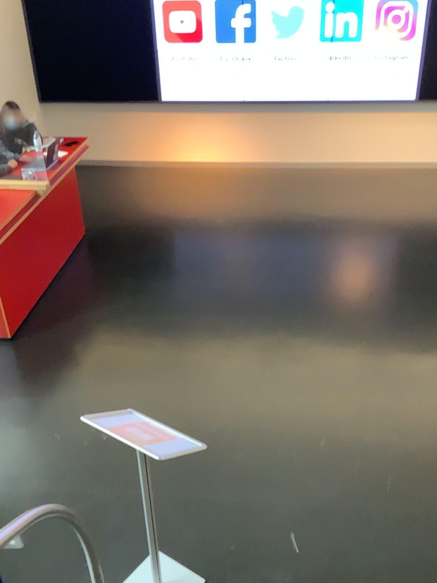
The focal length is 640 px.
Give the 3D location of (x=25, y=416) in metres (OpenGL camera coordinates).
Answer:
(-1.29, -0.83, -4.25)

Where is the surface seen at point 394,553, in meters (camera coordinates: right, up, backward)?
(0.91, -1.35, -3.19)

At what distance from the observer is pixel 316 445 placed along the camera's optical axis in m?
3.91

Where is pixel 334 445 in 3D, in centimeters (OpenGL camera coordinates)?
(72, -96, -391)

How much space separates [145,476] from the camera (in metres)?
2.82

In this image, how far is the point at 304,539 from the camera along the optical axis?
3294 mm

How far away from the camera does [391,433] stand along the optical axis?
3984 mm

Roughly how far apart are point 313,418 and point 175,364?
3.78ft

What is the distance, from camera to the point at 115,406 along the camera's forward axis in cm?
425

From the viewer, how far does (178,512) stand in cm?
348

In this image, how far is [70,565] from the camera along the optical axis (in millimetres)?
3199

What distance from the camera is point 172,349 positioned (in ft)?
16.2

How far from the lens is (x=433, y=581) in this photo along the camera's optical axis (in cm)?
303
